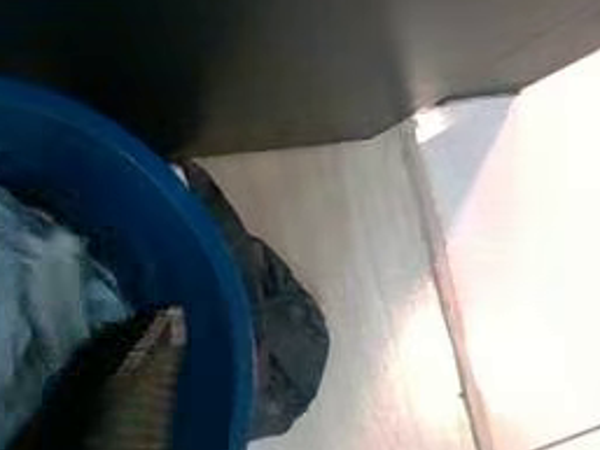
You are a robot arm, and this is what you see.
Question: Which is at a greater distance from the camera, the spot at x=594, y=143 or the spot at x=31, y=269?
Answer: The spot at x=594, y=143.

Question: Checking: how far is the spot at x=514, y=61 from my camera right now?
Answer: About 74.0 centimetres.

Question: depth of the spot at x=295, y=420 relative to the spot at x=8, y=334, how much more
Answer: About 19.3 centimetres.

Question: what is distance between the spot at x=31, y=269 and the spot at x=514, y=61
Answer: About 39.7 centimetres.

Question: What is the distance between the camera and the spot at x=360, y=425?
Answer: About 80.4 centimetres.

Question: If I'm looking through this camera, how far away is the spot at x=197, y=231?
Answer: About 52.6 centimetres.

